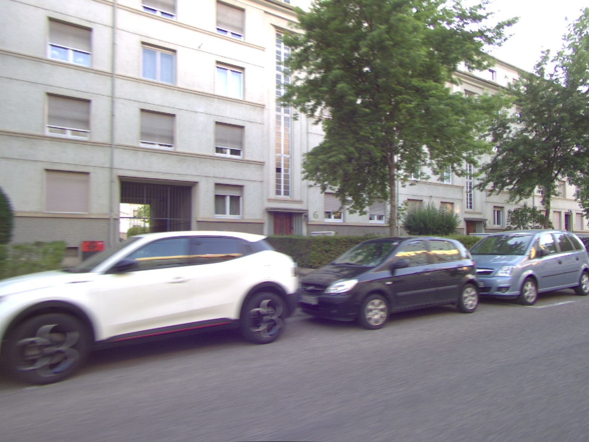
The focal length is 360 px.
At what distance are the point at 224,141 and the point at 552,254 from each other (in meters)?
14.5

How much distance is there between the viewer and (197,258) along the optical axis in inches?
178

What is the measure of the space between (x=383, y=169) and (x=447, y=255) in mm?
7162

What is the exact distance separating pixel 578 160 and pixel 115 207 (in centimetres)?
2008

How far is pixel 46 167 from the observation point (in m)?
14.3

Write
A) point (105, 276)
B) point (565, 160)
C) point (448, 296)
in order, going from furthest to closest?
point (565, 160) → point (448, 296) → point (105, 276)

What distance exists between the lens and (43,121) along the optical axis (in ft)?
46.9

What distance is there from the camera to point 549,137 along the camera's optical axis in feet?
60.5

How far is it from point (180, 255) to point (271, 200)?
15.4 metres

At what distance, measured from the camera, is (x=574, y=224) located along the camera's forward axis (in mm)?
39659

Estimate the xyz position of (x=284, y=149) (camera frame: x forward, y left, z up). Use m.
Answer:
(21.11, 0.64, 4.00)

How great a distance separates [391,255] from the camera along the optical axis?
6413mm

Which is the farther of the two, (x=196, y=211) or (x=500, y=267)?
(x=196, y=211)

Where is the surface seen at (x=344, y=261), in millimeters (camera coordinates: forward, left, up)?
(6335, -852, -672)

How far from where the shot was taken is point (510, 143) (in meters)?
17.5

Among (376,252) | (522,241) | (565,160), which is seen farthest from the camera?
(565,160)

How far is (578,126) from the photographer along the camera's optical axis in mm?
17418

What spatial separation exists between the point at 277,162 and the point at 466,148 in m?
11.4

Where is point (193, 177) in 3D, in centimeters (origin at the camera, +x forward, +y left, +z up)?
(1738, 494, 201)

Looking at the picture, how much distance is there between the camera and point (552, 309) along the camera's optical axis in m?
7.13

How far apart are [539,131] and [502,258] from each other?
12344mm

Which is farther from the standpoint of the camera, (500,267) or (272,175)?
(272,175)

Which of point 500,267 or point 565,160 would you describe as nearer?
point 500,267
